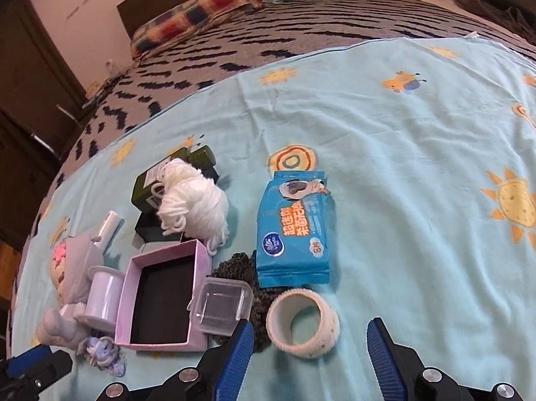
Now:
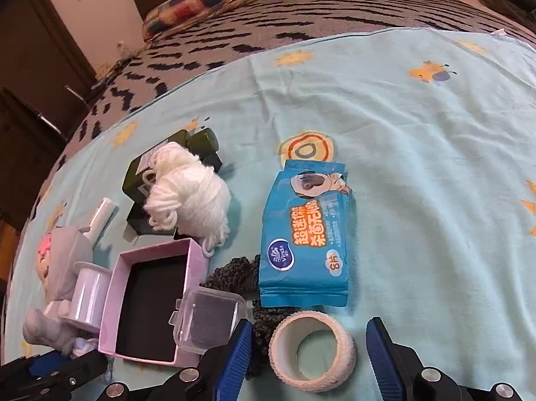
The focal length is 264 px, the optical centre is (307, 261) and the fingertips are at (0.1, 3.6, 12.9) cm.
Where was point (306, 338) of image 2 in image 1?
[298, 314]
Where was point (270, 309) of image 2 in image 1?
[268, 288]
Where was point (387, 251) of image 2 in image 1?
[361, 238]
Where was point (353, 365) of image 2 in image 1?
[338, 332]
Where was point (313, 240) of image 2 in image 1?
[298, 231]
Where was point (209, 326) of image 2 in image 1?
[218, 309]
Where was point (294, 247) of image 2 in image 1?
[284, 238]
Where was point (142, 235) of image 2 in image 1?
[148, 242]
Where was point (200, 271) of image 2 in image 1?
[206, 266]
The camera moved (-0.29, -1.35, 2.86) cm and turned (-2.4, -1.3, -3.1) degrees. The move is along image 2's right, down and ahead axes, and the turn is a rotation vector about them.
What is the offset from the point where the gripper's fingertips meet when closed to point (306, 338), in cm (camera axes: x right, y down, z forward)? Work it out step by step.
Match in image 1: (298, 314)
Lens distortion: small
With the camera's turn undone = (298, 314) rotated by (2.4, 1.3, 3.1) degrees = (302, 302)
Shift in y = 302 - 338 = -36 px
Pixels from centre = 302 - 261 = 41 px
Depth = (focal length · move down - pixels from centre · move ahead) / shift = (264 · (-1.35) - 41 · 2.86) / (-36) = (-356.4 - 117.26) / (-36) = -473.66 / (-36) = 13.2 cm
Right of the camera ≈ 0.0 cm
Down from the camera ≈ 4.0 cm
From the fingertips = (right, down, depth) - fingertips = (0.0, 4.0, 13.2) - (0.1, 3.6, 12.9) = (-0.1, 0.4, 0.3) cm
Would closing now pinch that exact spot? yes
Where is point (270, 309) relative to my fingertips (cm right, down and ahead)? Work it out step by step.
Match in image 1: (268, 288)
Lens distortion: small
With the camera's turn undone = (268, 288) rotated by (2.4, 1.3, 3.1) degrees = (273, 275)
Shift in y = 275 - 309 = -34 px
Pixels from centre = 275 - 261 = 14 px
Depth = (focal length · move down - pixels from centre · move ahead) / shift = (264 · (-1.35) - 14 · 2.86) / (-34) = (-356.4 - 40.04) / (-34) = -396.44 / (-34) = 11.7 cm
Right of the camera = (x - centre x) · depth / focal length = (270 - 307) · 11.7 / 264 = -1.6 cm
Down from the camera = (y - centre y) · depth / focal length = (309 - 261) · 11.7 / 264 = 2.1 cm
From the fingertips = (right, down, depth) - fingertips = (-1.6, 2.1, 11.7) - (0.1, 3.6, 12.9) = (-1.7, -1.5, -1.2) cm
Would closing now pinch that exact spot? maybe
